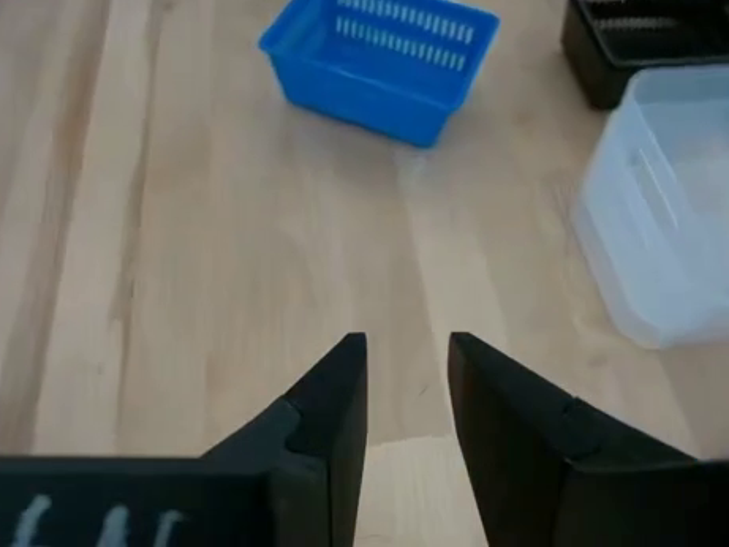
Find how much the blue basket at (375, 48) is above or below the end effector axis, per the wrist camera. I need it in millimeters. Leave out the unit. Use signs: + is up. 76
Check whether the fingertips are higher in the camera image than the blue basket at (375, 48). no
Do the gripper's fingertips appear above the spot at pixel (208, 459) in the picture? yes
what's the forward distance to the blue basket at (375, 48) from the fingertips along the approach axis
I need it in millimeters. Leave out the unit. 381
